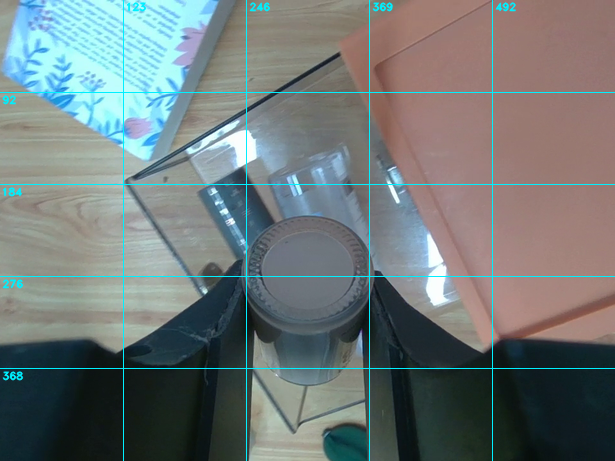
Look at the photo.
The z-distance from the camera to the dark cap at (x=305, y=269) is 0.117 m.
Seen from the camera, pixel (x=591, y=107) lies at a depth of 0.154 m.
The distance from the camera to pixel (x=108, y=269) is 0.375 m.
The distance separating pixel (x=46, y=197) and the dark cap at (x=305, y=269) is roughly 0.336 m.
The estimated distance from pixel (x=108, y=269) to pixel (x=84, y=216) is 0.052 m.
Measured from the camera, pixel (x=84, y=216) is 0.362 m away.
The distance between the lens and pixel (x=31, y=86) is 0.306 m.
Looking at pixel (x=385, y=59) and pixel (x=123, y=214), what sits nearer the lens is pixel (x=385, y=59).
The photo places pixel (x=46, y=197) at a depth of 0.361 m.
